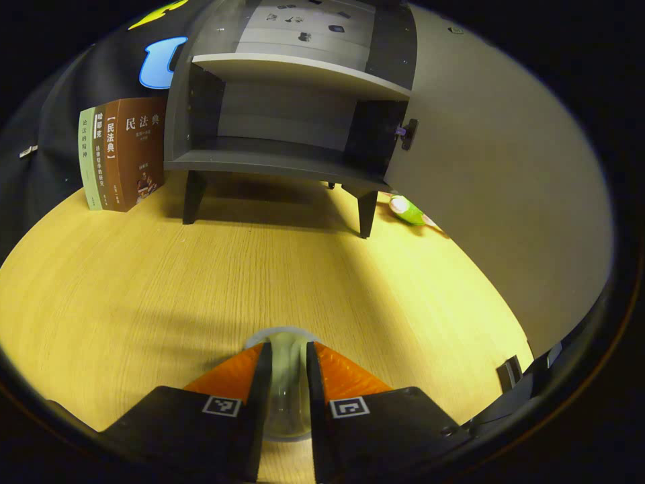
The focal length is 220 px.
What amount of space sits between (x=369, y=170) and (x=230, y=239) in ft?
0.933

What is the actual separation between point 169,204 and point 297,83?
407 millimetres

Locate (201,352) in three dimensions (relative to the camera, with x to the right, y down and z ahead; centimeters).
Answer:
(-10.8, 11.9, 15.2)

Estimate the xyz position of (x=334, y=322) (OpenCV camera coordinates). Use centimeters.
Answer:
(1.7, 10.4, 23.1)

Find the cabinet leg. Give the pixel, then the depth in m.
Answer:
(368,212), 0.385 m

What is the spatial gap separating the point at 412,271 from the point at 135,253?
1.461ft

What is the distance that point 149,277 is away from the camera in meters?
0.198

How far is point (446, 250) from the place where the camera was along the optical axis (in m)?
0.463

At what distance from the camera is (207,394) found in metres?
0.060

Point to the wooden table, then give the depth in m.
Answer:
[130, 289], 0.172 m

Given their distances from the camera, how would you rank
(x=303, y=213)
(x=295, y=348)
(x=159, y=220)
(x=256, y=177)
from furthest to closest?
(x=256, y=177) → (x=303, y=213) → (x=159, y=220) → (x=295, y=348)

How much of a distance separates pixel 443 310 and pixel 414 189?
21.4cm

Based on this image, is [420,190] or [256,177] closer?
[420,190]

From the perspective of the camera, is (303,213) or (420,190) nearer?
(420,190)

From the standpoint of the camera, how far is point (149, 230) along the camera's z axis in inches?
10.40

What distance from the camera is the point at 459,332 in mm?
258

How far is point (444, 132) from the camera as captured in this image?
208mm

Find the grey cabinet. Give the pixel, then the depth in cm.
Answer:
[278, 161], 29.4 cm

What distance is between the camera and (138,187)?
0.303 metres

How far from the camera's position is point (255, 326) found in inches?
7.75
